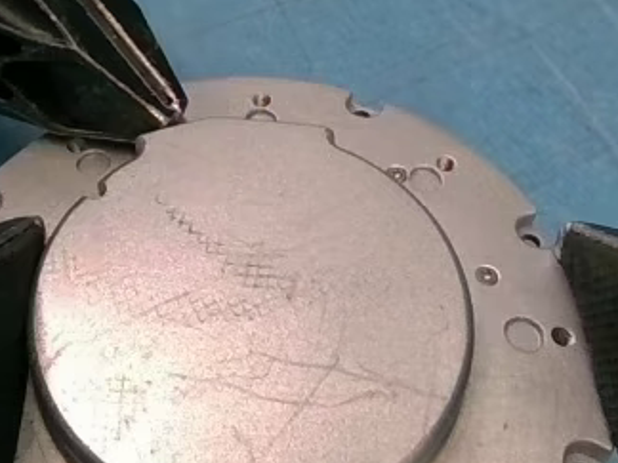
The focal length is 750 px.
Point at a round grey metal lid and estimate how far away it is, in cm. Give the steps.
Pixel: (309, 351)
Edge pixels: (34, 358), (583, 353)
Size in the image = sqrt((583 - 34)^2 + (358 - 353)^2) = 549 px
Real size: about 6.4 cm
Depth = focal length * real size / size in the image = 750 * 6.4 / 549 = 8.7 cm
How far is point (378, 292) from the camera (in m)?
0.09
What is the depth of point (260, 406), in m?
0.08
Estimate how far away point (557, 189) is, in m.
0.17
